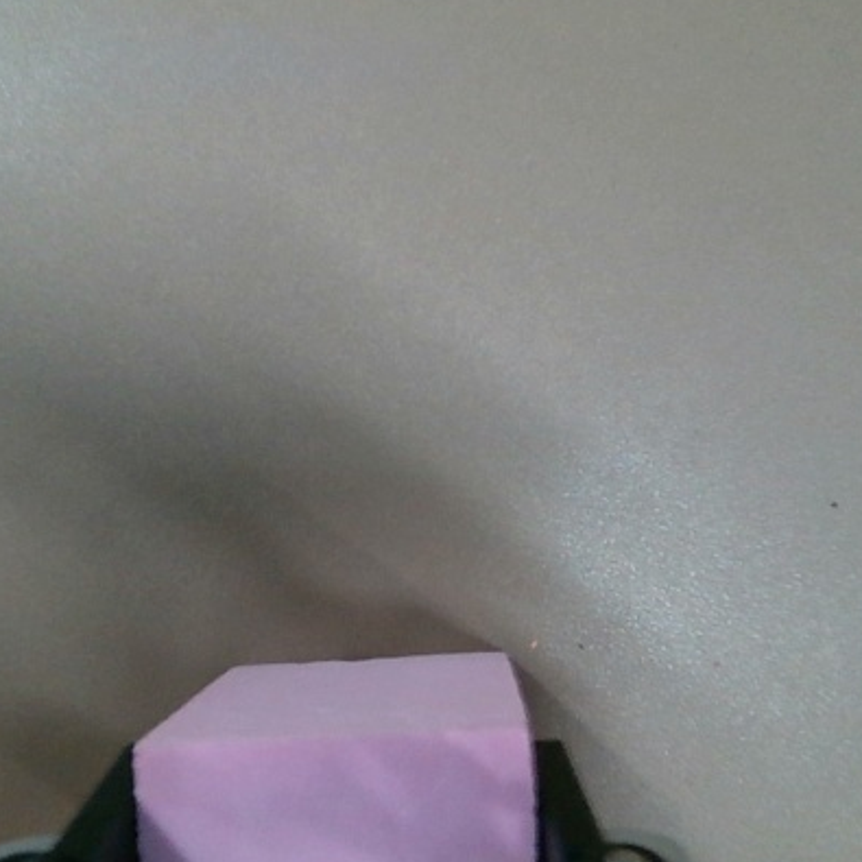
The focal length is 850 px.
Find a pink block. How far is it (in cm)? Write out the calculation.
Position in the image: (337, 810)
Edges: (141, 829), (534, 816)
Size in the image = sqrt((534 - 141)^2 + (829 - 816)^2) = 393 px
Real size ≈ 5.9 cm
Depth = focal length * real size / size in the image = 850 * 5.9 / 393 = 12.8 cm
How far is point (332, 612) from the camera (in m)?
0.187
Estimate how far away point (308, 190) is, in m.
0.189
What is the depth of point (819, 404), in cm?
18.2
